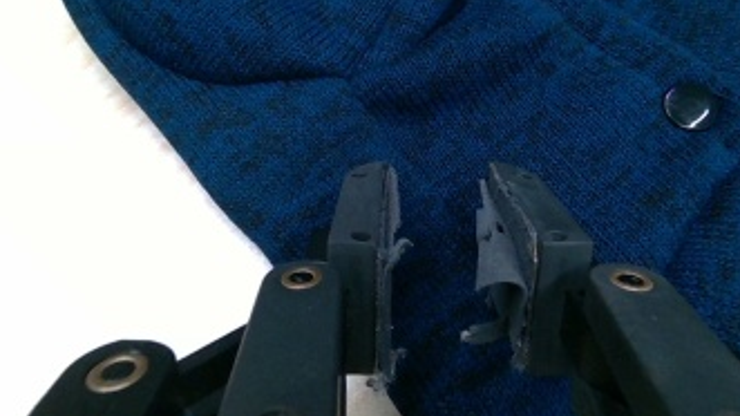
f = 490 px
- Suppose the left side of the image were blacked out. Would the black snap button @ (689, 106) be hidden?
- no
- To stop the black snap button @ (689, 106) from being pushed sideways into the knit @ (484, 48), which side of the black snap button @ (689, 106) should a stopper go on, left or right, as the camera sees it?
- left
